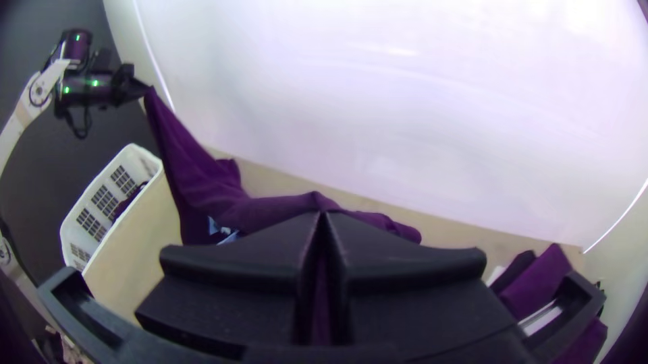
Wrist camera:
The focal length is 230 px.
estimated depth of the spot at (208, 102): 733 millimeters.
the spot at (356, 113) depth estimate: 505 millimeters.
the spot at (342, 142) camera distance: 582 millimeters.
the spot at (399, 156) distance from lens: 527 millimeters.
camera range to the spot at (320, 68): 466 millimeters.
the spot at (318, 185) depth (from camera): 516 millimeters.
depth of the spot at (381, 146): 534 millimeters.
